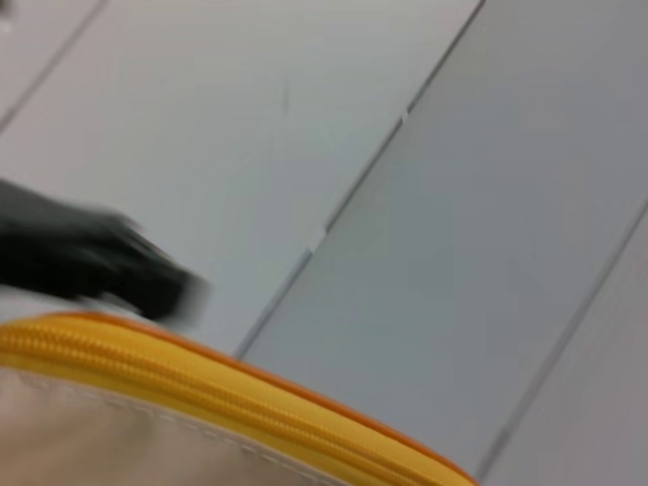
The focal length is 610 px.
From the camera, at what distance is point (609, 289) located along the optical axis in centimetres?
57.1

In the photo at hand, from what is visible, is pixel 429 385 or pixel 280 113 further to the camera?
pixel 280 113

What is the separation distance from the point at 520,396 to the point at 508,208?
0.684ft

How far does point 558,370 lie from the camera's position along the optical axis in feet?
1.857

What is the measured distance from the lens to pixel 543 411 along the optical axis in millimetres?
558

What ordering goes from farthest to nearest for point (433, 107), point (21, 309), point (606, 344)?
point (433, 107)
point (21, 309)
point (606, 344)

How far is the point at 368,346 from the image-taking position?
28.18 inches

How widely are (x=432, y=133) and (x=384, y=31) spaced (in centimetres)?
15.3

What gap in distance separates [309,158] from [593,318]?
0.424 meters

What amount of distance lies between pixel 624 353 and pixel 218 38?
0.556 m

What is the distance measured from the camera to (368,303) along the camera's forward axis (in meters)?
0.747

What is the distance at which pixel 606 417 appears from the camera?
0.524 meters

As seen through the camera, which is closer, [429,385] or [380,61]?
[429,385]

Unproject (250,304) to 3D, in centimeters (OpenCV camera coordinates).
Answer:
(-11.2, 8.3, 85.3)

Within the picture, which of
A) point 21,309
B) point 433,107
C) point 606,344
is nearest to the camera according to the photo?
point 606,344

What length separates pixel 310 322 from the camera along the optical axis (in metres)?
0.797

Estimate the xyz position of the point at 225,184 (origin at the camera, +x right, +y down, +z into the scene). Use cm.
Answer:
(-13.6, -7.7, 79.0)

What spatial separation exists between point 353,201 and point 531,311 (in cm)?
32.0

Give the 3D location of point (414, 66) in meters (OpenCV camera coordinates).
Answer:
(0.116, -0.247, 0.852)

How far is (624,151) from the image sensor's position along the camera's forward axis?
62.2 centimetres

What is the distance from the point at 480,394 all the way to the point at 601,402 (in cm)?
11.1

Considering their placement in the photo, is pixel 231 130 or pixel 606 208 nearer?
pixel 606 208

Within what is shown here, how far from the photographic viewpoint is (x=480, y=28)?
0.833m
